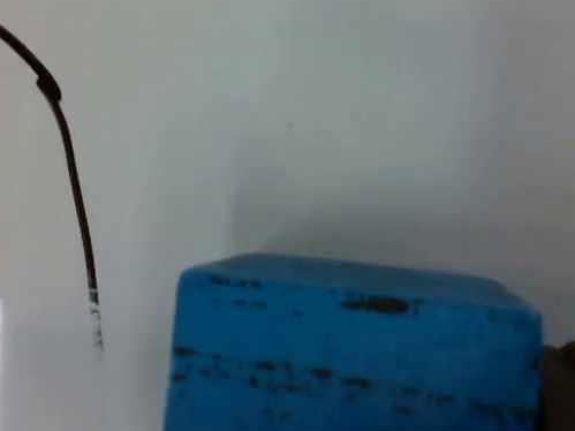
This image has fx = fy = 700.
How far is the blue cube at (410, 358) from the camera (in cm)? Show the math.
Actual size: about 5.2 cm
Edges: (171, 358), (541, 358)
Size in pixels = 541 - 171 = 370 px
Depth = focal length * actual size / size in pixels = 700 * 5.2 / 370 = 9.8 cm
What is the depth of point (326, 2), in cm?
15.1
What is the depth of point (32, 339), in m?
0.158
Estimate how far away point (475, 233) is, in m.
0.144
